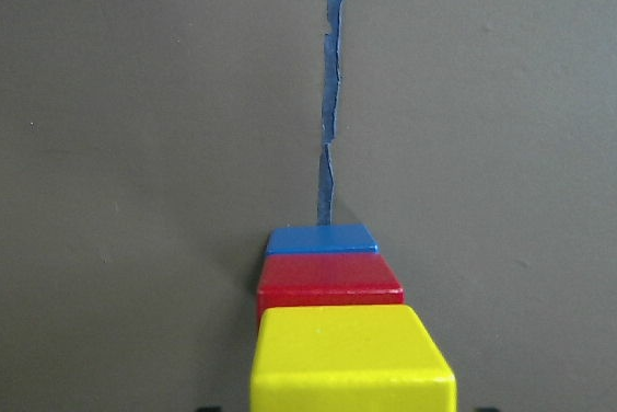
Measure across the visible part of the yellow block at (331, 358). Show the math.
True span ~ 5.0 cm
Edge pixels: (255, 358), (443, 358)
Span in pixels = 443 - 255 = 188 px
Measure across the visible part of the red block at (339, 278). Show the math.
True span ~ 5.1 cm
Edge pixels: (258, 290), (391, 271)
Span in pixels = sqrt((391 - 258)**2 + (290 - 271)**2) = 134 px
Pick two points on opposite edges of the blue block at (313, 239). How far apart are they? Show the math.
True span ~ 4.8 cm
Edge pixels: (269, 240), (372, 238)
Span in pixels = sqrt((372 - 269)**2 + (240 - 238)**2) = 103 px
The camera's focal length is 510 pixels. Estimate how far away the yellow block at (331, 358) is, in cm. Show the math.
Depth = focal length * true span / span in pixels = 510 * 5.0 / 188 = 13.6 cm
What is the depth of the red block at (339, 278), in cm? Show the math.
Depth = focal length * true span / span in pixels = 510 * 5.1 / 134 = 19.4 cm
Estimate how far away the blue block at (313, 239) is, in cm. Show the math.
Depth = focal length * true span / span in pixels = 510 * 4.8 / 103 = 23.8 cm
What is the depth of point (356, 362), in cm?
13.4
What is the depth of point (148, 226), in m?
0.269
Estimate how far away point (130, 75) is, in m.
0.266
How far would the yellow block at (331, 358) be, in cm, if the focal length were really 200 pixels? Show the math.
Depth = focal length * true span / span in pixels = 200 * 5.0 / 188 = 5.3 cm
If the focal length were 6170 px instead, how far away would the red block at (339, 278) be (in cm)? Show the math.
Depth = focal length * true span / span in pixels = 6170 * 5.1 / 134 = 234.8 cm
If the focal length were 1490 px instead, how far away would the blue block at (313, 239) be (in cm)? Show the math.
Depth = focal length * true span / span in pixels = 1490 * 4.8 / 103 = 69.4 cm
